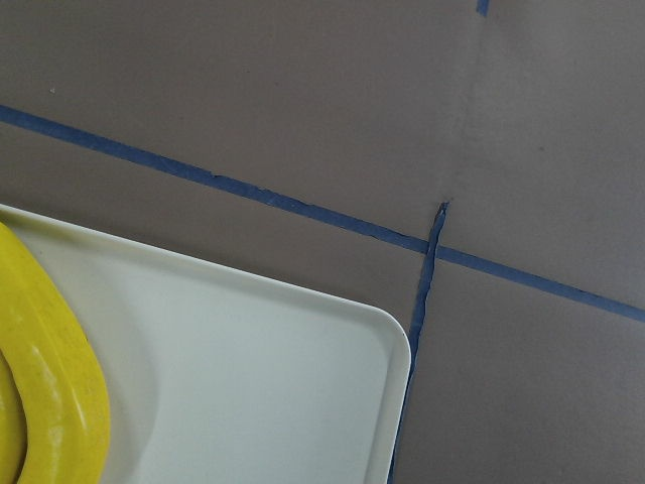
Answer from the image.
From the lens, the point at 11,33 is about 29 cm away.
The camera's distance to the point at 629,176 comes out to 41 cm.
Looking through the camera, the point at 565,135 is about 40 cm away.
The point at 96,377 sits 26 cm from the camera.
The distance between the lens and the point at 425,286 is 35 cm.
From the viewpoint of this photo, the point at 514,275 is 37 cm away.
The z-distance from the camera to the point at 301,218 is 33 cm.
